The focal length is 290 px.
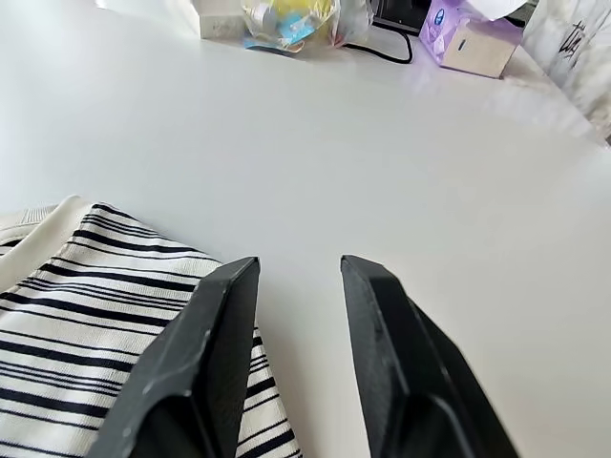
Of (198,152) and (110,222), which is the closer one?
(110,222)

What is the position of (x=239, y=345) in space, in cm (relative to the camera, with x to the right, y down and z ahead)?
(-1.7, 2.6, 7.4)

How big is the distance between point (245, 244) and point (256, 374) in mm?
82

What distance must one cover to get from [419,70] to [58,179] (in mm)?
497

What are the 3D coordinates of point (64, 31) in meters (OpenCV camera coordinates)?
(-0.287, -0.258, 0.338)

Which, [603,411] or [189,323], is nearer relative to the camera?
[189,323]

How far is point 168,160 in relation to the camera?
22.1cm

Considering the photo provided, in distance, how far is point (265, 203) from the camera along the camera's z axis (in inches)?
8.33

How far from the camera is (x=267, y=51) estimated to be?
392 mm

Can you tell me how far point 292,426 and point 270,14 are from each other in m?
0.450

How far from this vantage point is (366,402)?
0.073 metres

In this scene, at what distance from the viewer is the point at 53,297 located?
0.134 metres

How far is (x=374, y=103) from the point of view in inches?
13.97

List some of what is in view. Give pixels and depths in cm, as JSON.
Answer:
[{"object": "purple tissue box", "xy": [468, 43], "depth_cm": 43.8}]

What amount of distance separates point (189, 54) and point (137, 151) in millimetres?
201

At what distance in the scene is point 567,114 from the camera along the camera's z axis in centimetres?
46.8

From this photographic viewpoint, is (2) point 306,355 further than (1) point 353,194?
No

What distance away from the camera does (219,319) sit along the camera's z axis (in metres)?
0.065
